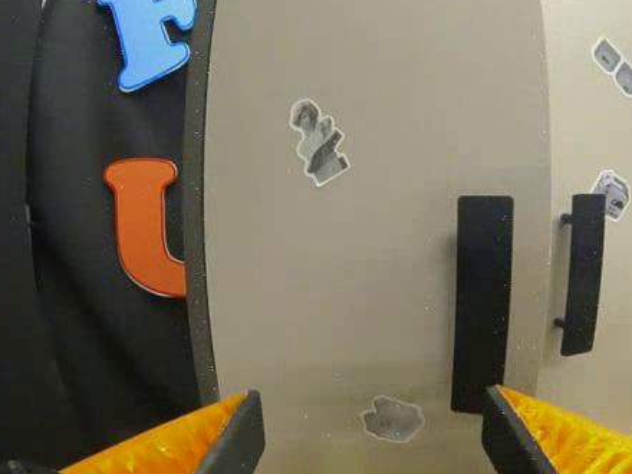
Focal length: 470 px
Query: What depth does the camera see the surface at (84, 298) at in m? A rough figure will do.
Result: ~0.93 meters
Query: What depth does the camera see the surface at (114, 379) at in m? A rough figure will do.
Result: ~0.96 meters
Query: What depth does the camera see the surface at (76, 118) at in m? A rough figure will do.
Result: ~0.87 meters
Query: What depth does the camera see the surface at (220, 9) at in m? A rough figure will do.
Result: ~0.32 meters
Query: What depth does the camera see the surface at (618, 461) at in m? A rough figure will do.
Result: ~0.09 meters
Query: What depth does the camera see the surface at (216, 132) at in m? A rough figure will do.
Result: ~0.33 meters
